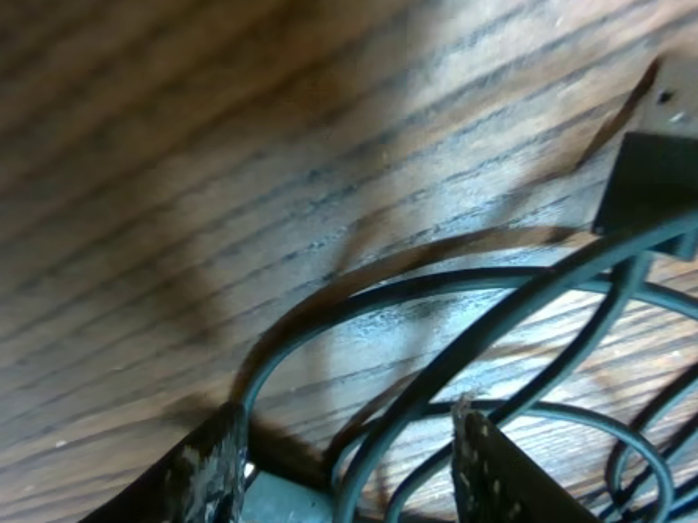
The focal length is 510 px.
Operator: Gripper-frame vertical error to the USB plug at x=675, y=155 in cm? Positive means down.
Robot: -5.0
Operator: The USB plug at x=675, y=155 is to the right of the end effector, true? True or false?
Robot: true
